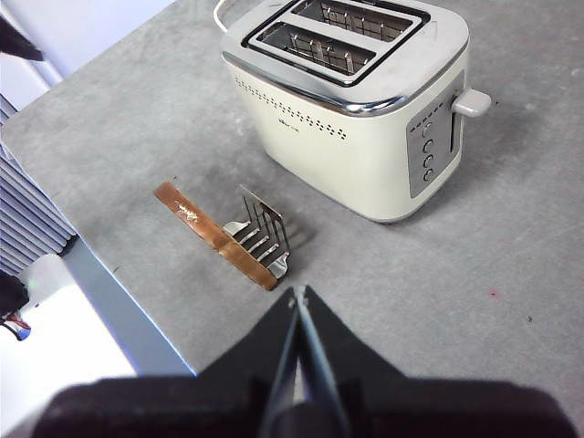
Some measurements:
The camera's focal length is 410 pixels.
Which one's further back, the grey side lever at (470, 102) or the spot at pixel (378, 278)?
the spot at pixel (378, 278)
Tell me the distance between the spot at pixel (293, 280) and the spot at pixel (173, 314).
14.5 cm
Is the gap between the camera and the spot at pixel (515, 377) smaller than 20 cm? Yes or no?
no
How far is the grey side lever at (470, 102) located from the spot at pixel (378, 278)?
19.4 cm
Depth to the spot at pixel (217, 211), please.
55.5 cm
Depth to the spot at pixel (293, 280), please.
46.4 cm
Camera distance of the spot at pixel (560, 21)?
60.1 cm
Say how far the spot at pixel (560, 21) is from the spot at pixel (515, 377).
52.9 cm
